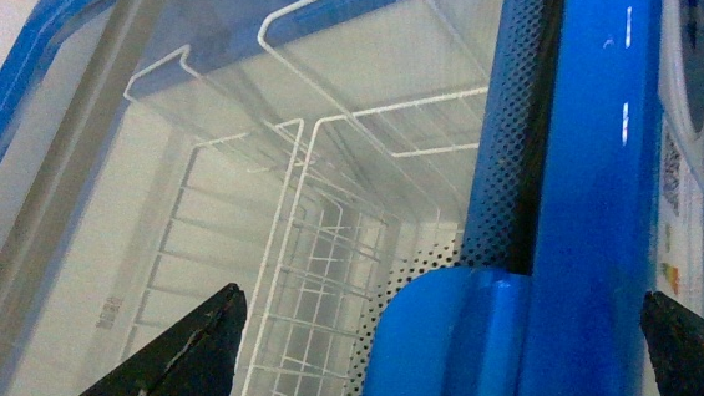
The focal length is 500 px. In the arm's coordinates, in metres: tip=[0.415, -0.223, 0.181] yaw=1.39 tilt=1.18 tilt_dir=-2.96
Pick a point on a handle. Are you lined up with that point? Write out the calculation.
Handle: at (424, 343)
Where the gripper would land, going straight down: (504, 332)
Error right in the image ≈ -0.020 m
Error up in the image ≈ -0.001 m
Image right, in the arm's axes = (cos(yaw), sin(yaw)) = (cos(1.39), sin(1.39)) = (0.180, 0.984)
Image up, in the arm's axes = (-sin(yaw), cos(yaw)) = (-0.984, 0.180)
Move = error right × image right + error up × image up = -0.020 × (0.180, 0.984) + (-0.001) × (-0.984, 0.180) = (-0.003, -0.020) m
Target = tip + move = (0.415, -0.223) + (-0.003, -0.020) = (0.412, -0.243) m
Length of the move = √((-0.003)² + (-0.020)²) = 0.02022 m
Lined up (within 0.02 m)? 0.02022 ≥ 0.02, so no
